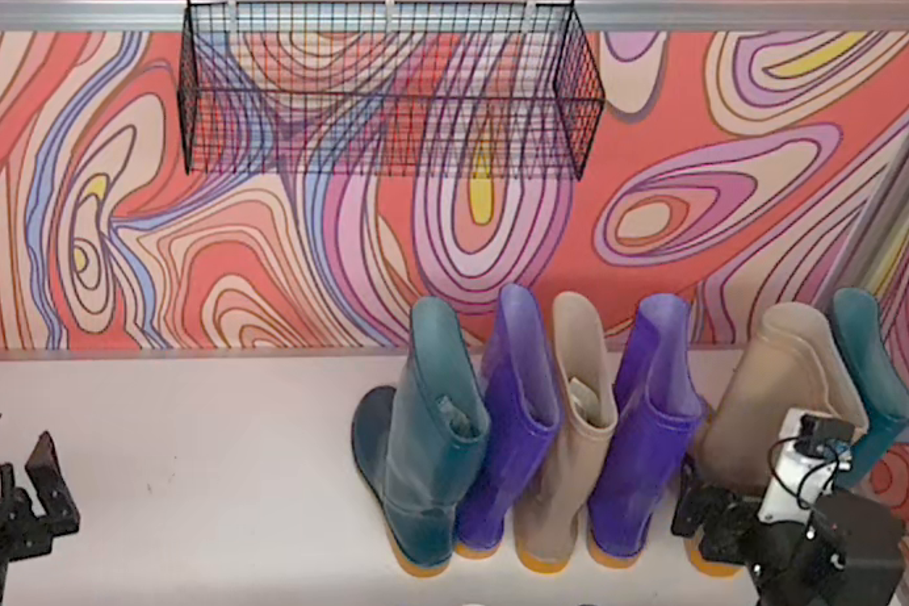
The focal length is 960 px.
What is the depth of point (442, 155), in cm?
107.2
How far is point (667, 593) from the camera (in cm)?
101.7
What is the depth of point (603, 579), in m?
1.019
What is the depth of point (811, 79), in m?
0.991
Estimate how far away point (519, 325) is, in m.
0.918
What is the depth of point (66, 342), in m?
1.251
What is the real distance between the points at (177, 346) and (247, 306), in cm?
10.9
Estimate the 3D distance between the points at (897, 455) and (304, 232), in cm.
72.9
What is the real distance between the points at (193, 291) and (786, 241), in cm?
71.6
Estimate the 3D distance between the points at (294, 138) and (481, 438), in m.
0.434
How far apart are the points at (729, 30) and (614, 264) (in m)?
0.295
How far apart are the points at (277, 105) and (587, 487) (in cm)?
51.1
